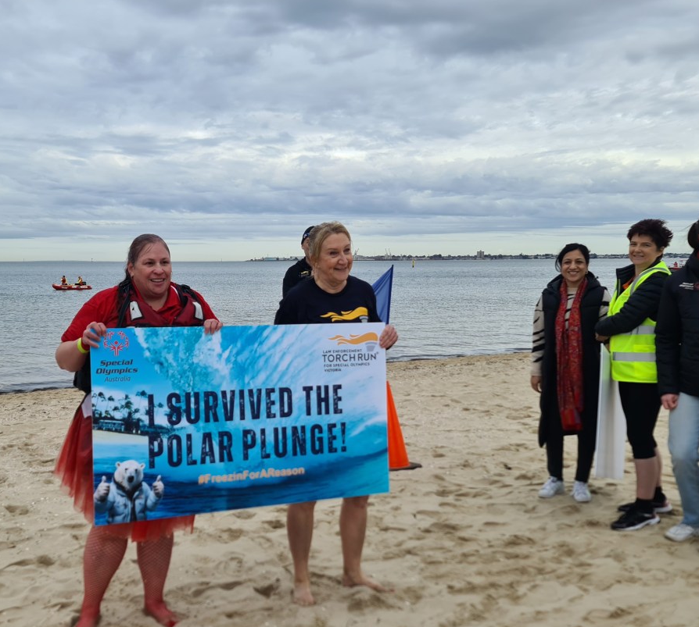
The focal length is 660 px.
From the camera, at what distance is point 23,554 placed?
176 inches

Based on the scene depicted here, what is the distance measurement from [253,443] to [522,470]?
3811 millimetres

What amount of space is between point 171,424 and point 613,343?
3.42 m

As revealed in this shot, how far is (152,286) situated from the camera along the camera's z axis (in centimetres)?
338

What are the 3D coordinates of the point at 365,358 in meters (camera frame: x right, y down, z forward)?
(0.09, 0.26, 3.76)

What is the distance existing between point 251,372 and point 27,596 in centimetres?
197

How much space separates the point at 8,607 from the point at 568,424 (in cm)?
422

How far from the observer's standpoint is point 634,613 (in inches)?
143

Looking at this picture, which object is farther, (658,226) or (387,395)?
(658,226)

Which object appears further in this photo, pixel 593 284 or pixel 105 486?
pixel 593 284

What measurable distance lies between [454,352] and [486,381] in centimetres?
794

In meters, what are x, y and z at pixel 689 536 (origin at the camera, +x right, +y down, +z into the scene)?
(2.34, 1.55, 4.66)

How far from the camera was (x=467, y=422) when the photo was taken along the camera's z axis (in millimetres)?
8730

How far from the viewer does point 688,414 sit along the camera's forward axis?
4.49 m

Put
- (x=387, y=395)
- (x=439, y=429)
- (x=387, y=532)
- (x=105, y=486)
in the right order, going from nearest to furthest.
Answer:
(x=105, y=486), (x=387, y=395), (x=387, y=532), (x=439, y=429)

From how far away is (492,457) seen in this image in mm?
7011

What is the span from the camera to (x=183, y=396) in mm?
3384

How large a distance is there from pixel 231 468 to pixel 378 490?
87 cm

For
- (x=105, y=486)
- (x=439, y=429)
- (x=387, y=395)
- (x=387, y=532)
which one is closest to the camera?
(x=105, y=486)

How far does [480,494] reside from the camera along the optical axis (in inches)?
227

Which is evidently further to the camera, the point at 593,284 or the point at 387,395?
the point at 593,284

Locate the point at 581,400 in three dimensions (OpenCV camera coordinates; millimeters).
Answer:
(1864, 711, 5423)

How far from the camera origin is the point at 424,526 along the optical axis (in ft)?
16.5
